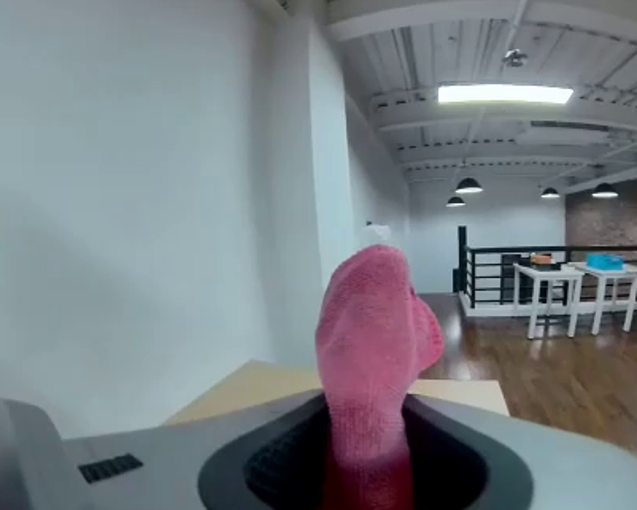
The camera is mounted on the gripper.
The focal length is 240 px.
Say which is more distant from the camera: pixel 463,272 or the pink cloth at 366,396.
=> Pixel 463,272
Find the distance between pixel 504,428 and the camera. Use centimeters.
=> Approximately 5.1 cm
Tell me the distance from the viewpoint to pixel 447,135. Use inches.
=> Approximately 139.0 in
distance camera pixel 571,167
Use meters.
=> Approximately 3.135 m
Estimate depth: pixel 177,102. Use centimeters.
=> Approximately 75.9 cm
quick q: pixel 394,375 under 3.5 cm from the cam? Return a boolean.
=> False
